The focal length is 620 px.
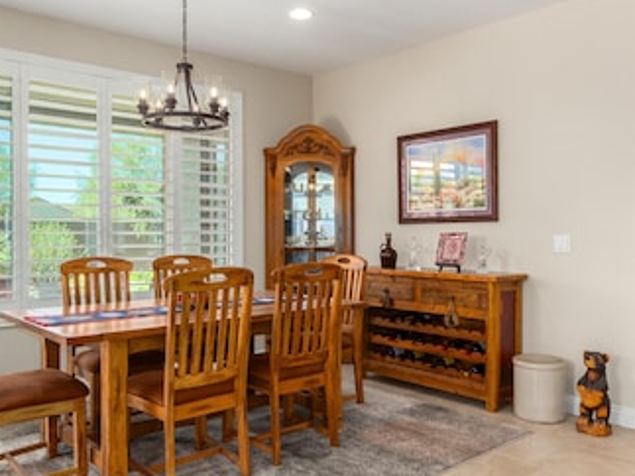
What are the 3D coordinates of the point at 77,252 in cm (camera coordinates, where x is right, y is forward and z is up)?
(-173, 446, -11)

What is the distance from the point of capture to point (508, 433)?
3664 mm

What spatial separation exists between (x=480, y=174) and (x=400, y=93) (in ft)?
3.55

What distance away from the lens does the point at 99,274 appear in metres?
4.00

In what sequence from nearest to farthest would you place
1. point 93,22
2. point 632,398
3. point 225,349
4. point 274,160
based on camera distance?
point 225,349, point 632,398, point 93,22, point 274,160

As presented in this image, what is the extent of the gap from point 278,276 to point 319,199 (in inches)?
101

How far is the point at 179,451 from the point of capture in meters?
3.33

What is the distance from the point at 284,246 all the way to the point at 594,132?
269 cm

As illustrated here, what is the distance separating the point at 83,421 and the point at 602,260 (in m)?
3.16

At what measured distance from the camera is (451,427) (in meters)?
3.76

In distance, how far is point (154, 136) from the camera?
4897mm

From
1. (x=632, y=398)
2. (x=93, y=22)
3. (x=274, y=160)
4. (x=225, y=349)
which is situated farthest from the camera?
(x=274, y=160)

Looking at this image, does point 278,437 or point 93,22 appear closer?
point 278,437

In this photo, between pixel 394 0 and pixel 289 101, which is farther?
pixel 289 101

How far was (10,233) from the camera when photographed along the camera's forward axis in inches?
164

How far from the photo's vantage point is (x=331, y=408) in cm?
342

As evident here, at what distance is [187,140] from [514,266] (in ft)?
9.02

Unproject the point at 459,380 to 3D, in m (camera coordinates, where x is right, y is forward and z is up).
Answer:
(0.98, 4.31, -0.99)

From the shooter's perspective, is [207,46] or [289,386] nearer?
[289,386]

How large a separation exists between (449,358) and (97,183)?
286 cm

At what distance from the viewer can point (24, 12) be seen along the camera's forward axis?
4.27 meters

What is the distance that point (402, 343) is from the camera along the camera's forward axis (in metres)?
4.68

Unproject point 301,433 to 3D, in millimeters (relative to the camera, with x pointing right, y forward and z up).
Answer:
(-94, 3666, -1158)
